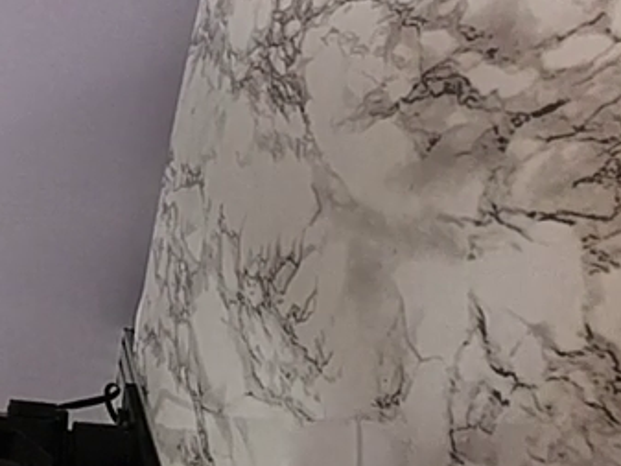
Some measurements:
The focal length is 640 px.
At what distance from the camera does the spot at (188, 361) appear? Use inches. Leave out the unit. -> 17.4
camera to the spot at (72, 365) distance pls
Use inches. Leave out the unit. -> 28.8
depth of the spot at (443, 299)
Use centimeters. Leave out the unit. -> 18.5
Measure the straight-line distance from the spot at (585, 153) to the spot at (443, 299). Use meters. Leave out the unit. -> 0.064
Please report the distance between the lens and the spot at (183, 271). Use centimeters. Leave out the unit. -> 49.8
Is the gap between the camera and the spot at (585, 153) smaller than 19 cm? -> Yes
